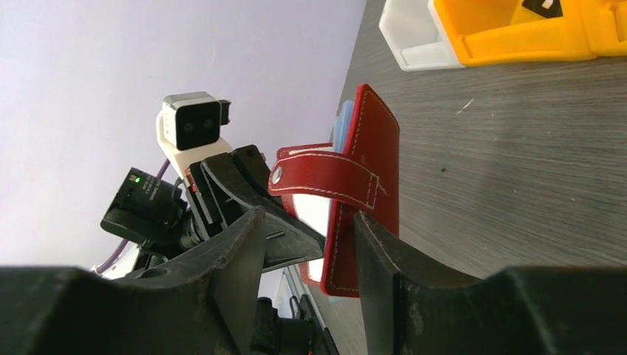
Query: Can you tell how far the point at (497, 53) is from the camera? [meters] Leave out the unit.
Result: 0.256
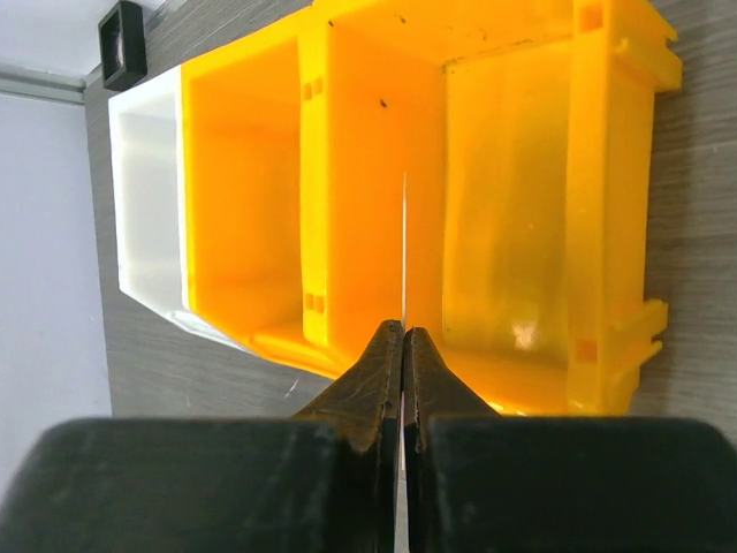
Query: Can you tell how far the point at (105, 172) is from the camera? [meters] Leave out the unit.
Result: 0.634
